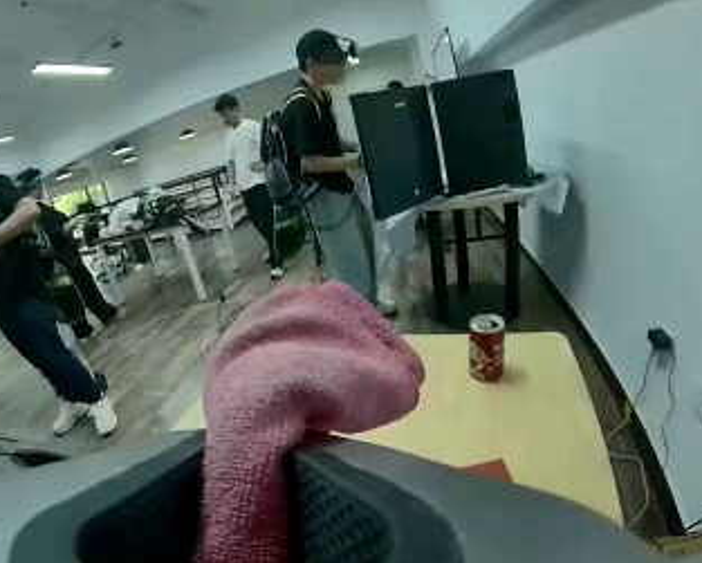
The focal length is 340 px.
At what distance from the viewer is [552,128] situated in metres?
1.694

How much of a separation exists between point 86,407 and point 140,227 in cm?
176.6

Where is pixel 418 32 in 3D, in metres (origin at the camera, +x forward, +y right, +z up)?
(3.914, 1.049, 3.177)

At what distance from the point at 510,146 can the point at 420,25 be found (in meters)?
3.655

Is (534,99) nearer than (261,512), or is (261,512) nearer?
(261,512)

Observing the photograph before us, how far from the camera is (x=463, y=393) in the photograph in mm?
511

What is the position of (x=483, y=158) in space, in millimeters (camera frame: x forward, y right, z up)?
(1445, 589, 517)

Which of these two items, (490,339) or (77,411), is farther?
(77,411)

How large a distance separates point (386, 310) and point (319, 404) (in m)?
2.071

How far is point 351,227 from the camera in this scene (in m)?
1.668

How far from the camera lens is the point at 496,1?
5.069 ft

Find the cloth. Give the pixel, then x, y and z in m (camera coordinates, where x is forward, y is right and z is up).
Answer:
(285, 377), at (0.097, -0.018, -0.029)

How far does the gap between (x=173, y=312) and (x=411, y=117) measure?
100.44 inches

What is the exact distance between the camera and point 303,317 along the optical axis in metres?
0.123

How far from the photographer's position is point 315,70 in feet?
4.634

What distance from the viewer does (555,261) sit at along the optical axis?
200.5 centimetres

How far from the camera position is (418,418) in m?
0.480

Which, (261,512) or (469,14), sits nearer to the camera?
(261,512)
